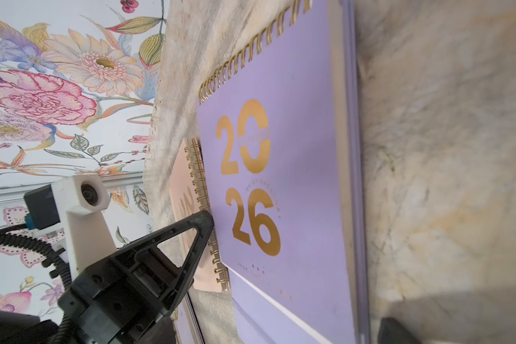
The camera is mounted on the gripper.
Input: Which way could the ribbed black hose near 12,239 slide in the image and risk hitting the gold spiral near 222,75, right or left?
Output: Right.
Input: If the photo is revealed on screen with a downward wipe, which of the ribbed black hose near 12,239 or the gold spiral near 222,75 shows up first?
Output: The gold spiral.
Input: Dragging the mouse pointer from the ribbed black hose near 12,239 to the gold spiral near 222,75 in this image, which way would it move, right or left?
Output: Right.
